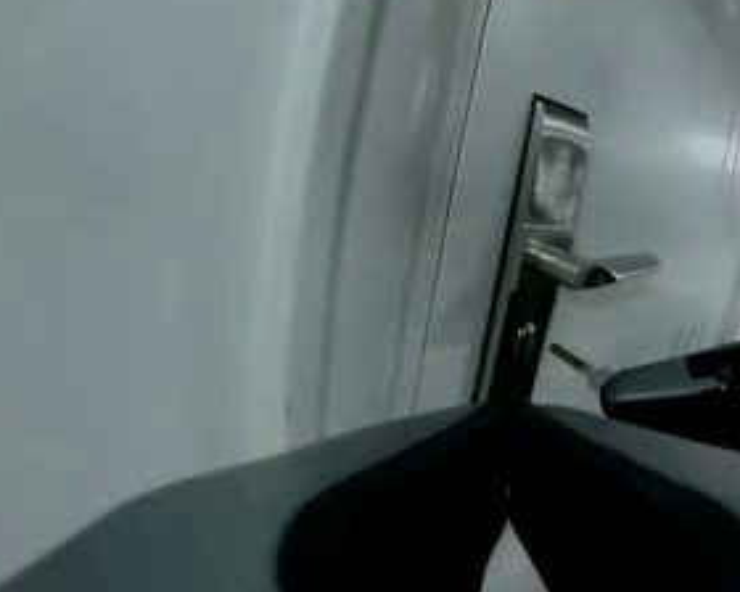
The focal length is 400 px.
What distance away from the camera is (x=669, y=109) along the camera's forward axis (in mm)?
340

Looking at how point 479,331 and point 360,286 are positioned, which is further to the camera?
point 479,331

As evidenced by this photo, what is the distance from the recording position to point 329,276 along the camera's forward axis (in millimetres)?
206

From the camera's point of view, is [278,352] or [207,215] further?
[278,352]

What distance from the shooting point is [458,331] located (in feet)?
1.016

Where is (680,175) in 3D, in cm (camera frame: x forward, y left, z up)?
(39.8, -40.0, 14.7)

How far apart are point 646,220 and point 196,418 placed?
0.473m

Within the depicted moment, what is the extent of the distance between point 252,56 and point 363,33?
0.053 meters

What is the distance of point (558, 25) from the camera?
236 mm

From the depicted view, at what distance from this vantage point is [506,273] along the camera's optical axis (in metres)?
0.301

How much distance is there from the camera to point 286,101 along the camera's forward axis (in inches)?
7.16

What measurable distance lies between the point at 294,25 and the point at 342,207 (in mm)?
92

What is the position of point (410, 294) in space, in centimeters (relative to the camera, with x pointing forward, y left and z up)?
(26.3, -2.6, 0.1)

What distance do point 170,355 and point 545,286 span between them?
27.2 cm

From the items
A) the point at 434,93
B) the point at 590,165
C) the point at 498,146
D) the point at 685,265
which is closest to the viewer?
the point at 434,93

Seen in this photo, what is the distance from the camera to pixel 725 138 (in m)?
0.440

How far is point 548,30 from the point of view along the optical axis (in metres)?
0.234

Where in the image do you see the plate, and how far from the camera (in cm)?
[548,202], 28.6 cm
